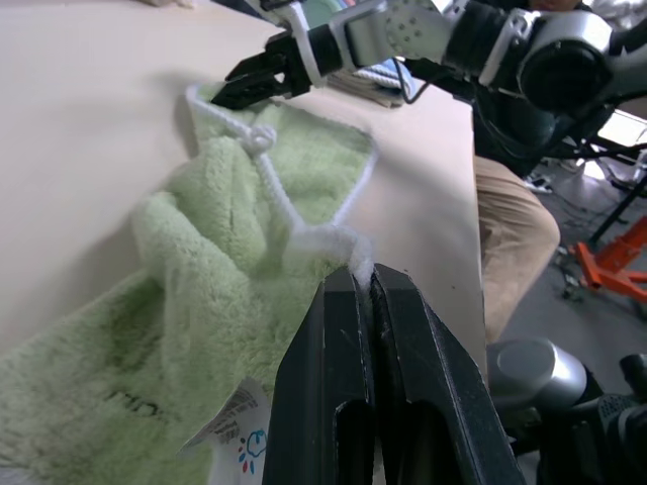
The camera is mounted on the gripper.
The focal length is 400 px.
**Question:** Between the spot at (517, 83) and the spot at (371, 78), how much farther out is the latter? Round it.
**Answer:** 22 centimeters

**Question:** The spot at (91, 415) and the spot at (583, 22): distance? Round it.
**Answer:** 40 centimeters

**Question:** Distance from the spot at (371, 78) to the spot at (386, 334)? Round it.
**Answer:** 55 centimeters

**Question:** what is distance of the spot at (427, 371) to the camera
Round it.
**Answer:** 6 centimeters

**Question:** What depth would a depth sensor at the camera report for the spot at (450, 184)? Round it.
**Answer:** 41 centimeters

**Question:** What's the depth of the spot at (91, 415) in this frame? Round it.
**Answer:** 15 centimeters

